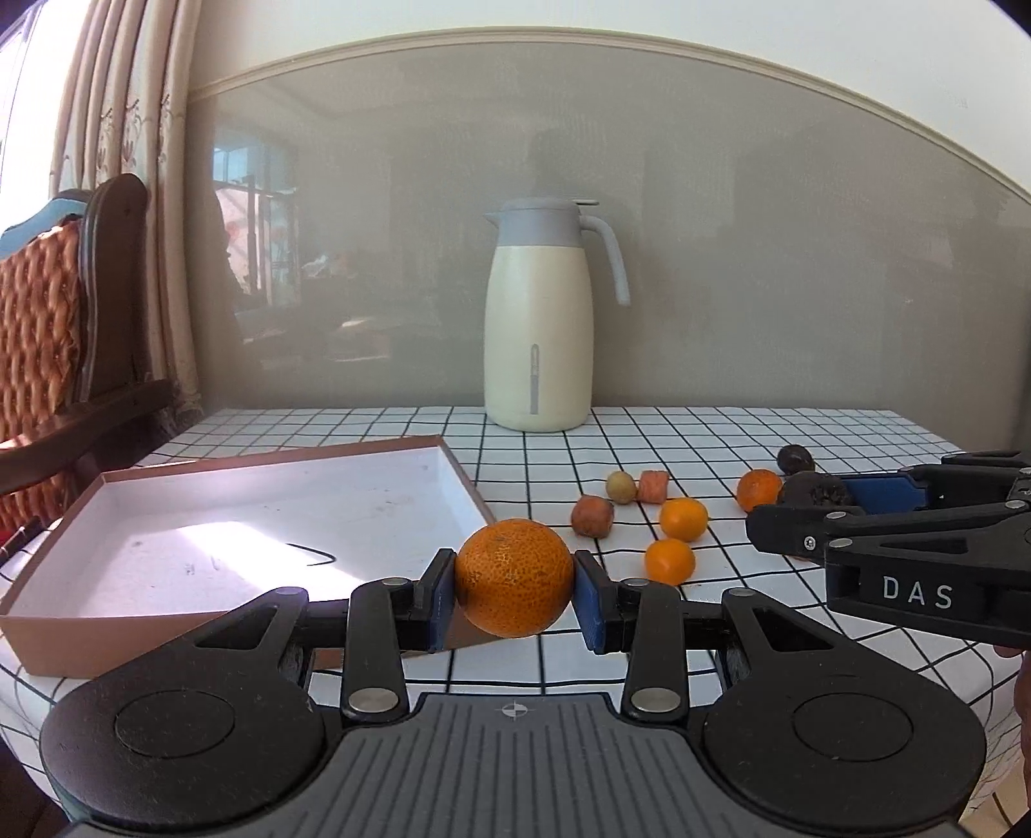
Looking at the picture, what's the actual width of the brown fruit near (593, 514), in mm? Approximately 31 millimeters
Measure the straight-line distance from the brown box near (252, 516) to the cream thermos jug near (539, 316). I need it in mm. Approximately 355 millimeters
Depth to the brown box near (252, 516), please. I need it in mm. Approximately 359 millimeters
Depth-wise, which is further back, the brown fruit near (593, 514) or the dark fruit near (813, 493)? The brown fruit
